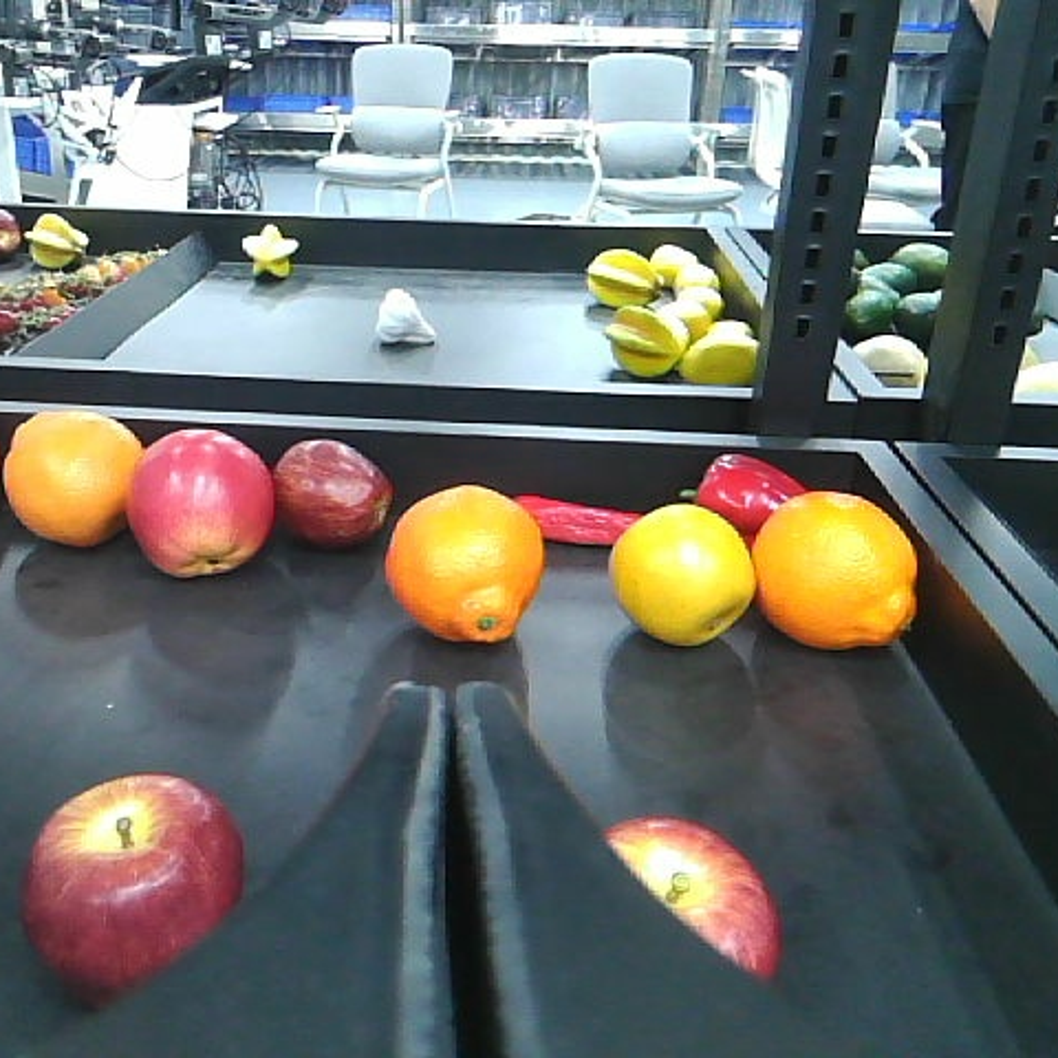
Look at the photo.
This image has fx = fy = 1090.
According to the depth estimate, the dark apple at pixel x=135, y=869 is 15.0 inches from the camera.
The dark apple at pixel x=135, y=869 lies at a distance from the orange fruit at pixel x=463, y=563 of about 10.2 inches.
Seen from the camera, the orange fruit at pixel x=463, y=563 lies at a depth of 23.4 inches.
